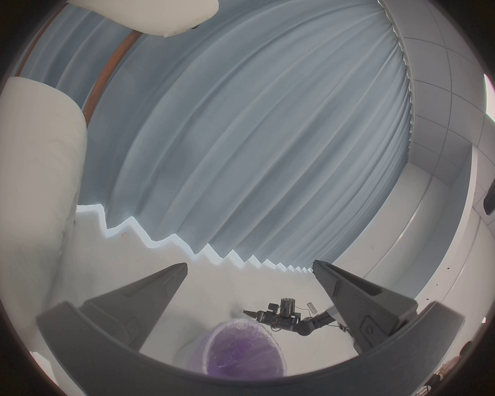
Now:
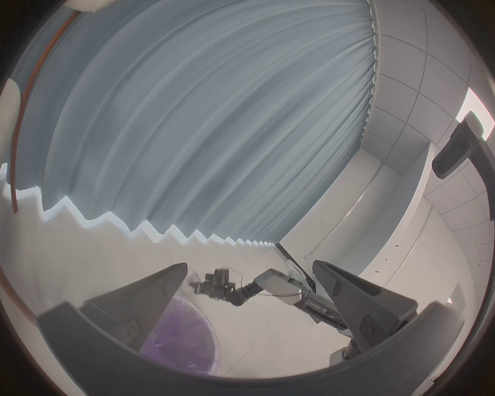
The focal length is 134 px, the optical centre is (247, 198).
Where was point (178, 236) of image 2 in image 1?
[235, 260]
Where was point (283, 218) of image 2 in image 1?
[334, 243]
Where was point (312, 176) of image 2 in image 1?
[364, 199]
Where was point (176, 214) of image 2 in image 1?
[238, 240]
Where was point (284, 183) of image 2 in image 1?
[338, 208]
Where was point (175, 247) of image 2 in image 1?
[232, 270]
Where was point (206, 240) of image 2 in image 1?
[260, 265]
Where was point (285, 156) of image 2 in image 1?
[340, 181]
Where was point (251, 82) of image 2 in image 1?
[312, 115]
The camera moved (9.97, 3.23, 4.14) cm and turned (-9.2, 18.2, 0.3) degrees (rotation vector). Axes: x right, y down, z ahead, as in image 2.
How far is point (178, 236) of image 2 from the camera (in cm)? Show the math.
Same point in image 1: (235, 260)
Lens distortion: too large to triangulate
Depth: about 78.1 cm
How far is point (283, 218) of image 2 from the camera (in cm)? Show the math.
Same point in image 1: (334, 243)
Lens distortion: too large to triangulate
Depth: about 172.8 cm
